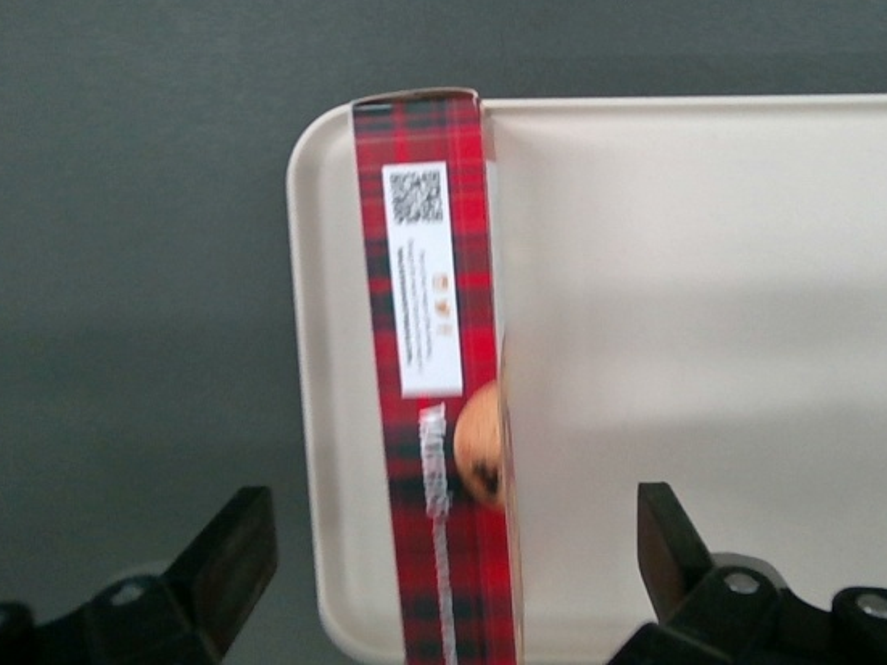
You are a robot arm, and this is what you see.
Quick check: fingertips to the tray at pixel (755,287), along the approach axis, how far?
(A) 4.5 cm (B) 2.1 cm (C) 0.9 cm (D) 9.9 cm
(D) 9.9 cm
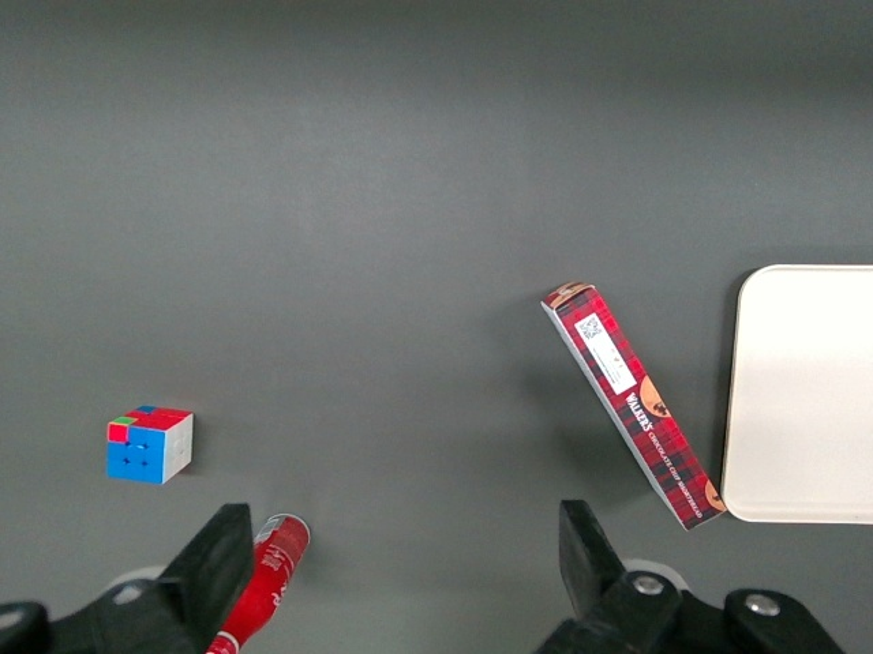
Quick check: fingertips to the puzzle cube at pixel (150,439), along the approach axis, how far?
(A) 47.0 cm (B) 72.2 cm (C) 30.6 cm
(C) 30.6 cm
